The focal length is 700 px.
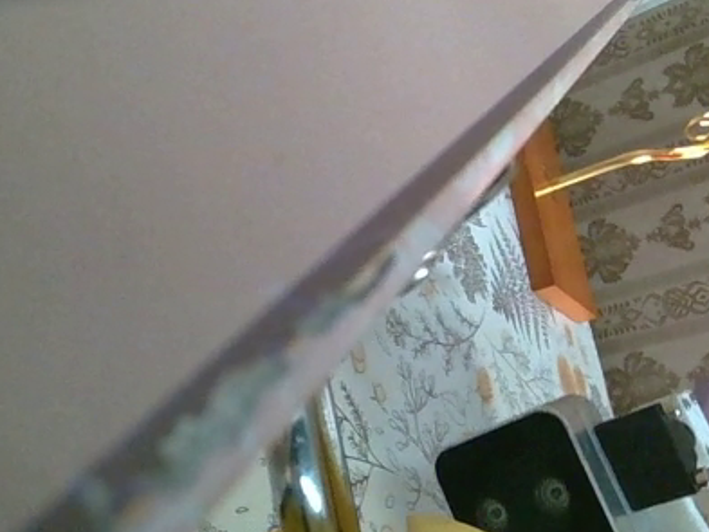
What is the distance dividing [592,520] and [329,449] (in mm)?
119

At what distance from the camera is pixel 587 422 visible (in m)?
0.176

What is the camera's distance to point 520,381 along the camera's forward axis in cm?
42.9

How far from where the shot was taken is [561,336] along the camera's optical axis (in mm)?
551

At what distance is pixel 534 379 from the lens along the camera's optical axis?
0.455 m

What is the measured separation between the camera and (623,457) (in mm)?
170

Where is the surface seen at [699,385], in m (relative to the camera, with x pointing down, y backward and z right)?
(0.111, -0.645, 0.322)

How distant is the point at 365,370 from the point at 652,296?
504 mm

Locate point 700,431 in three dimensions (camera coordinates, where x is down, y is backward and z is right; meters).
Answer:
(0.044, -0.184, 0.092)

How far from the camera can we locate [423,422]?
11.77 inches

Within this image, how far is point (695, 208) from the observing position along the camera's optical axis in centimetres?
67.6

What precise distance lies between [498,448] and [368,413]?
91 millimetres

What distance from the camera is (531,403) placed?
43.4 cm

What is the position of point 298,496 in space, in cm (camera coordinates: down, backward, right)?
(2.3, -6.9, -0.6)

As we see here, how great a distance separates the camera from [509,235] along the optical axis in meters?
0.504
